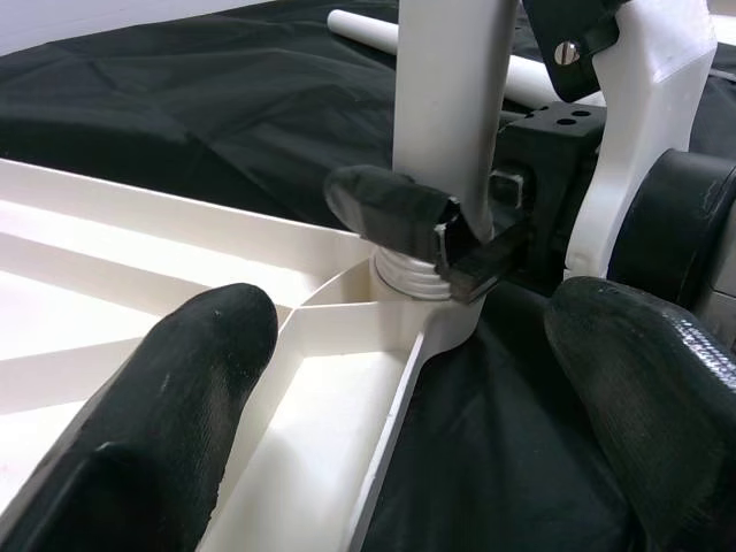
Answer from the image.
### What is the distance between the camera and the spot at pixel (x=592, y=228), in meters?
0.125 m

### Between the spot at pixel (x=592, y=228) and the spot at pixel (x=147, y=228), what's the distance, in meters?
0.217 m

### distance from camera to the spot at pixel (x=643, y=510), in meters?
0.070 m

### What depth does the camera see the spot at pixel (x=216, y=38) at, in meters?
0.474 m

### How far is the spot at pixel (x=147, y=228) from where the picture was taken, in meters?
0.249 m

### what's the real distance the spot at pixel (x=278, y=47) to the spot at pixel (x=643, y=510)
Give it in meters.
0.494 m

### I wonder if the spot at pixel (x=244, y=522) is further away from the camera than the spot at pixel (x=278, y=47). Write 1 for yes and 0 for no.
0

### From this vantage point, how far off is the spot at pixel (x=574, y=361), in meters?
0.090 m

